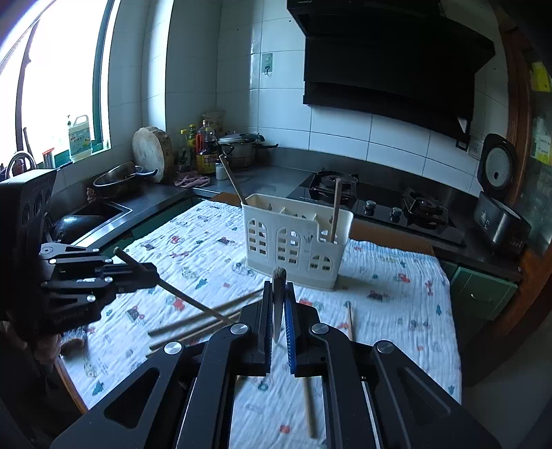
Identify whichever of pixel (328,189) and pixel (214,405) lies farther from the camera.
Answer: Pixel (328,189) is further away.
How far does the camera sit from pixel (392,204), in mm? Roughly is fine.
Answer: About 834 millimetres from the camera.
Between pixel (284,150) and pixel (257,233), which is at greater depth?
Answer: Pixel (284,150), I'd say.
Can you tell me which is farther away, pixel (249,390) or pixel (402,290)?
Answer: Pixel (402,290) is farther.
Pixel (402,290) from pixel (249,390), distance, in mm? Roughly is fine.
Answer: Estimated: 357 millimetres.
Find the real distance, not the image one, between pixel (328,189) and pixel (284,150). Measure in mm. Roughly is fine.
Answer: Looks like 449 millimetres.
